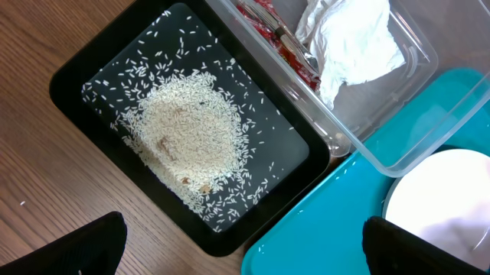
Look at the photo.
Distance from the end of the fingers to the black tray @ x=218, y=244, please.
1: 24.0cm
2: 11.1cm
Answer:
1
